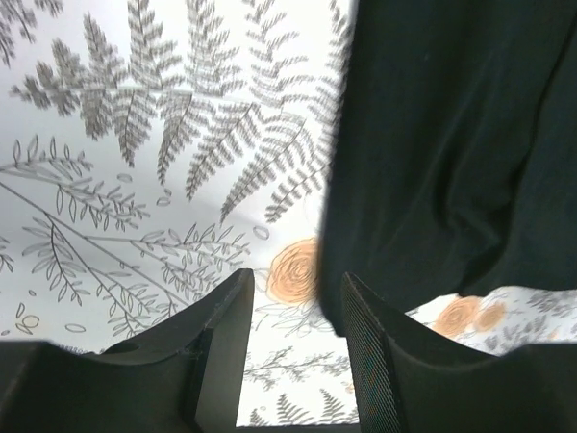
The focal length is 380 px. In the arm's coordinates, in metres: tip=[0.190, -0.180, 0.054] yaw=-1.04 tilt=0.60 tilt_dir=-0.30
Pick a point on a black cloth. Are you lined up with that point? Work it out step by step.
Black cloth: at (472, 178)
Going straight down, the gripper lands at: (261, 241)
Offset right in the picture: about 0.119 m
Offset up in the picture: about 0.016 m
Picture right, in the arm's axes = (cos(yaw), sin(yaw)) = (cos(-1.04), sin(-1.04)) = (0.506, -0.862)
Picture up, in the arm's axes = (-sin(yaw), cos(yaw)) = (0.862, 0.506)
Move = offset right * picture right + offset up * picture up = 0.119 * (0.506, -0.862) + 0.016 * (0.862, 0.506) = (0.074, -0.094) m
Target = tip + move = (0.190, -0.180) + (0.074, -0.094) = (0.264, -0.274) m
Length of the move = sqrt(0.074^2 + (-0.094)^2) = 0.120 m
Lined up (within 0.02 m)? 0.120 >= 0.02, so no
